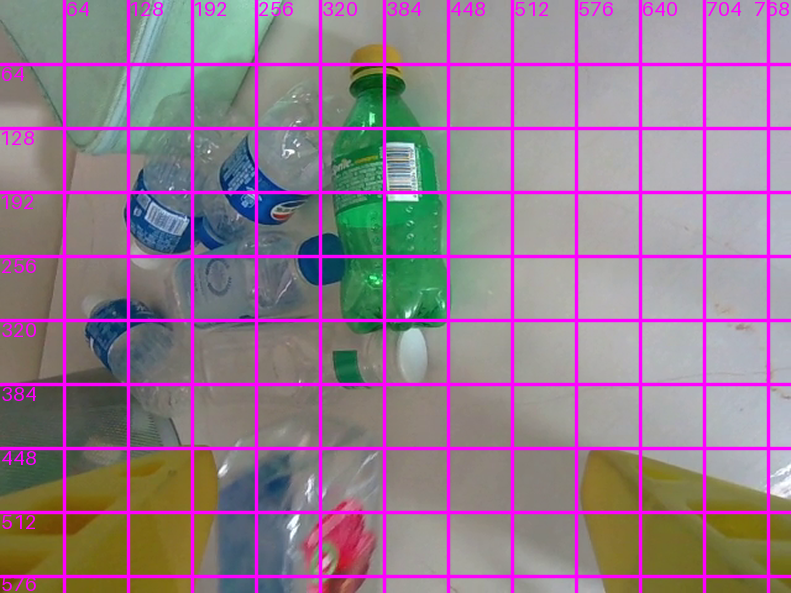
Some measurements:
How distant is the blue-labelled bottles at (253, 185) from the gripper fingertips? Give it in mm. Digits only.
253

